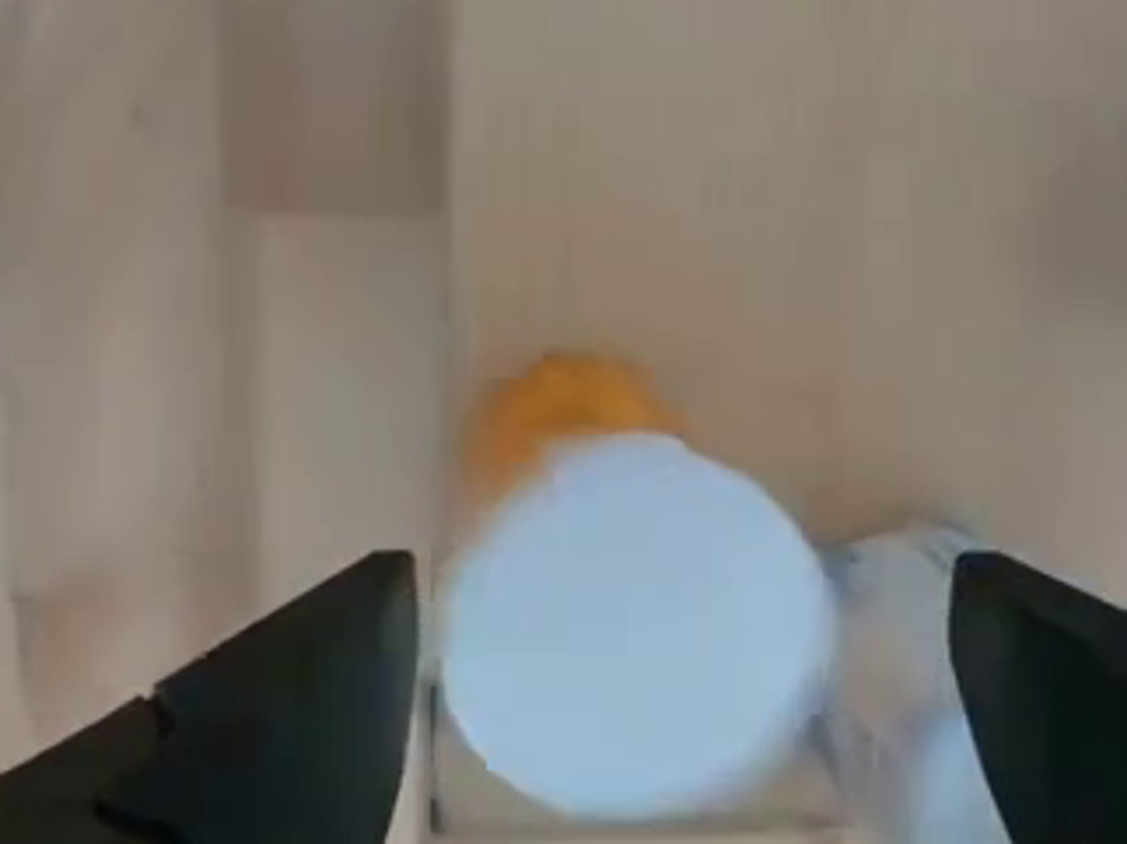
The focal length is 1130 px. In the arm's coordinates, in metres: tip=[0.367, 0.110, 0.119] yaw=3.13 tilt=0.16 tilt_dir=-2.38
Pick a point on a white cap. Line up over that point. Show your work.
White cap: at (635, 625)
Going straight down, the gripper lands at: (677, 537)
Gap right in the image ≈ -0.005 m
Gap up in the image ≈ -0.009 m
Image right, in the arm's axes = (cos(yaw), sin(yaw)) = (cos(3.13), sin(3.13)) = (-1.000, 0.012)
Image up, in the arm's axes = (-sin(yaw), cos(yaw)) = (-0.012, -1.000)
Move = gap right × image right + gap up × image up = -0.005 × (-1.000, 0.012) + (-0.009) × (-0.012, -1.000) = (0.005, 0.009) m
Goal = tip + move = (0.367, 0.110) + (0.005, 0.009) = (0.372, 0.119) m
Length of the move = √(0.005² + 0.009²) = 0.010 m
Lined up before moving (within 0.02 m)? 0.010 < 0.02, so yes
